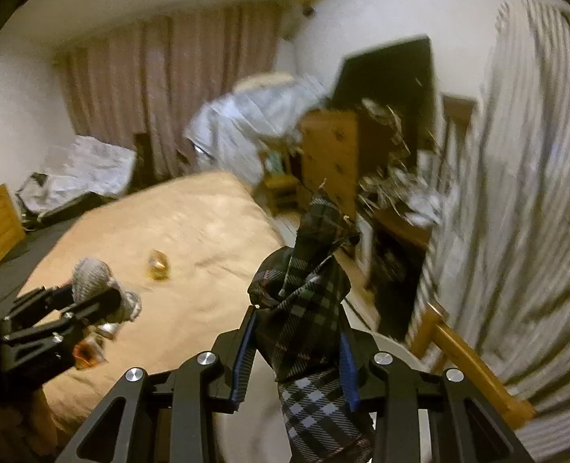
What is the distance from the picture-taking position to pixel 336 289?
103 millimetres

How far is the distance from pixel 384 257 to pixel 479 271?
0.516 m

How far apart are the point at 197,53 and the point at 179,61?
0.214m

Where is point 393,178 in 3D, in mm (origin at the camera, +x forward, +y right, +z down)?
(1052, 499, -255)

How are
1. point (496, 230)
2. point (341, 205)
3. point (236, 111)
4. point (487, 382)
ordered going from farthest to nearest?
point (236, 111), point (341, 205), point (496, 230), point (487, 382)

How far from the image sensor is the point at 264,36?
2.297 m

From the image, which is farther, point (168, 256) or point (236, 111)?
point (236, 111)

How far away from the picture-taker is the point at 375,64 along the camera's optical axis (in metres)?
1.241

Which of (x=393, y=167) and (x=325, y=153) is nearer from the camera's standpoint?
(x=393, y=167)

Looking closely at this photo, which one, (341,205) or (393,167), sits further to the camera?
(341,205)

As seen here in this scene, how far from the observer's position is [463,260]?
0.501 m

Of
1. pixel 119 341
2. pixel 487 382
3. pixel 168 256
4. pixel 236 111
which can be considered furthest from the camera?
pixel 236 111

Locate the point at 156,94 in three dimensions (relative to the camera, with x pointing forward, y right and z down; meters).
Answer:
(2.132, -1.418, -1.520)

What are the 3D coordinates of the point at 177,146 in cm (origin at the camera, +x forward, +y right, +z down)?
(246.2, -120.3, -95.9)

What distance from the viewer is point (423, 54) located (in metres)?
0.903

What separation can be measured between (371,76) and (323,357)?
5.428 ft

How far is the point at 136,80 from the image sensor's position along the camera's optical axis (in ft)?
6.557

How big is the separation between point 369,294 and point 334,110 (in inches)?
40.05

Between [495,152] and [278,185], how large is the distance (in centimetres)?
173.7

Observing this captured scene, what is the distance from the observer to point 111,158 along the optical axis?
2.071 meters

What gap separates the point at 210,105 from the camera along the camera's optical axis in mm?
2250

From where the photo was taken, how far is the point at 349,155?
120.8 centimetres

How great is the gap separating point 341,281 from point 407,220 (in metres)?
0.867
